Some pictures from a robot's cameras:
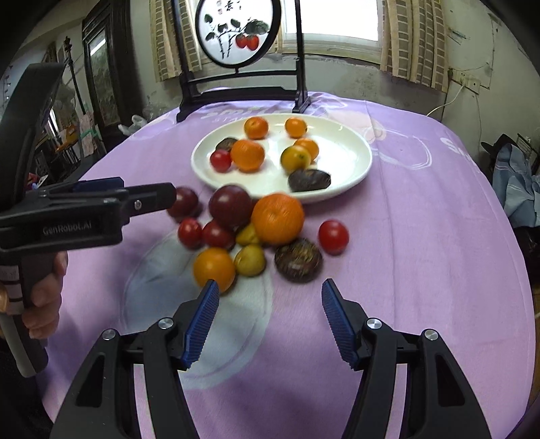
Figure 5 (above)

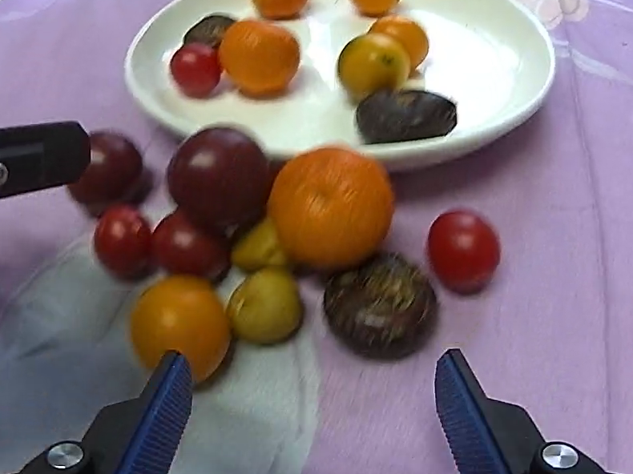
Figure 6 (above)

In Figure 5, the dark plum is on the left.
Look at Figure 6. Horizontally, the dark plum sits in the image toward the left.
